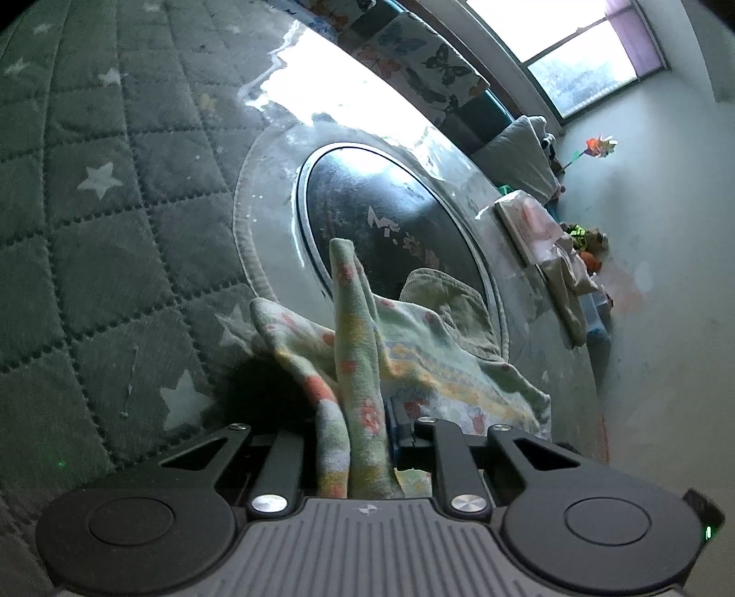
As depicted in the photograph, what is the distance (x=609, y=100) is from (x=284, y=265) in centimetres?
332.5

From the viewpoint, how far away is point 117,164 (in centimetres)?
12.7

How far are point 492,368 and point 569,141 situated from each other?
2.92 meters

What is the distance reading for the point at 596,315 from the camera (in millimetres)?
1451

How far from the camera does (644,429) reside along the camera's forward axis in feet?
4.02

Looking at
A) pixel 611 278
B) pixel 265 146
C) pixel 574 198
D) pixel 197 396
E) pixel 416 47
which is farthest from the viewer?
pixel 574 198

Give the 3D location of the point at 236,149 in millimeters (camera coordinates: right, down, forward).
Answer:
(-86, -112, 189)

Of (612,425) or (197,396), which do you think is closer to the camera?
(197,396)

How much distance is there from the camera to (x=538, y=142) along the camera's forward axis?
1680 mm

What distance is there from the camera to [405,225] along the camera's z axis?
299 mm

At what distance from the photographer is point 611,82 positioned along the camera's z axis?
5.909 feet

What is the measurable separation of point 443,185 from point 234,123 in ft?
0.92

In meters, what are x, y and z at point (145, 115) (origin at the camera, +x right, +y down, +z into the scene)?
(-0.137, -0.127, 0.145)

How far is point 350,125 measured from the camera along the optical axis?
1.001ft

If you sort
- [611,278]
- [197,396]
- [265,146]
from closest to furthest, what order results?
[197,396] < [265,146] < [611,278]

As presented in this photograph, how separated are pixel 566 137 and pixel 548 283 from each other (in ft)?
8.41

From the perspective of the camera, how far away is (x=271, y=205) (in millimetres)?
194

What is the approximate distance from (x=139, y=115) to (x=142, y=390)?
164 millimetres

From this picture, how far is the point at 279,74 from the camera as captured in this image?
257 mm

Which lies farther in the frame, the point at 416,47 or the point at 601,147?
the point at 601,147

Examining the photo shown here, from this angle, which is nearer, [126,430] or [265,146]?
[126,430]

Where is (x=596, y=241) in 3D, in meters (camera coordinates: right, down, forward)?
(1.438, -0.513, 1.761)

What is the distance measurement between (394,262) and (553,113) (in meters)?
3.00
